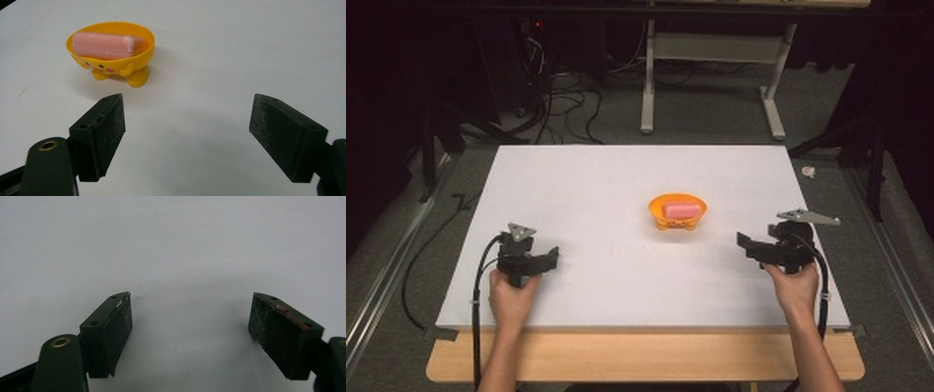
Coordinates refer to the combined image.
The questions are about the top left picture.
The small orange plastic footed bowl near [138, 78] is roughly 83 millimetres across.
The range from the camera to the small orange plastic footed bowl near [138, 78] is 236 millimetres.
